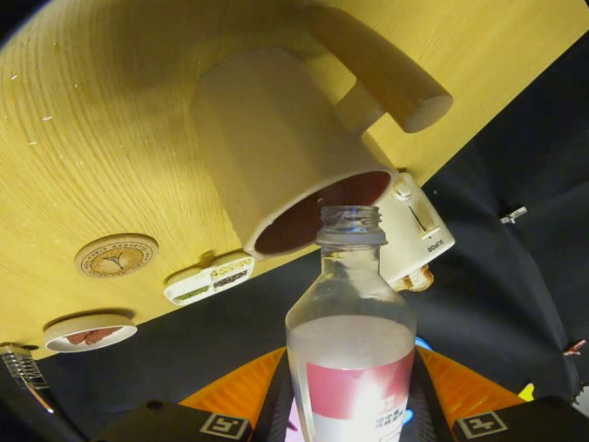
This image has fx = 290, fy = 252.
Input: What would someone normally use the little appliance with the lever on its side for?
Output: It is a toaster, normally used for browning slices of bread.
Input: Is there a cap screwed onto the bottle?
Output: No, the top of the bottle is open.
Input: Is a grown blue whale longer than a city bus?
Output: Yes, a grown blue whale is usually about twice as long as a typical city bus.
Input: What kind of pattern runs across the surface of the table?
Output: Wood grain lines
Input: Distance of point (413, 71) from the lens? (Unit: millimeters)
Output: 77 mm.
